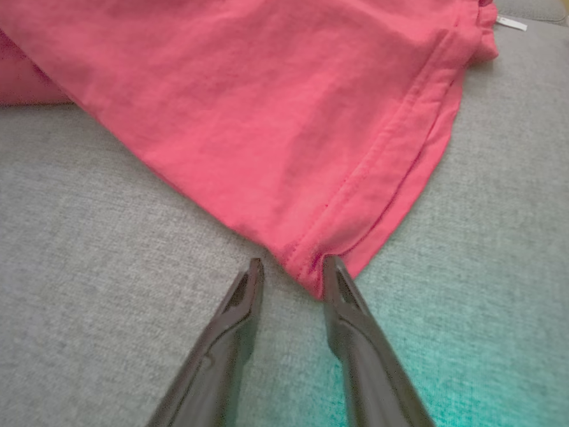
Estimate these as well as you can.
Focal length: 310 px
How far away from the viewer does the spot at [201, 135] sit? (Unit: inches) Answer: 5 in
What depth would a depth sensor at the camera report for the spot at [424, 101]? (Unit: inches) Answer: 5 in
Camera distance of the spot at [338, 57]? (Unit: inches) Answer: 5 in
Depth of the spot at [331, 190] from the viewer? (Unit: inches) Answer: 4 in
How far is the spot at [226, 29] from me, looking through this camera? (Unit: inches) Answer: 5 in
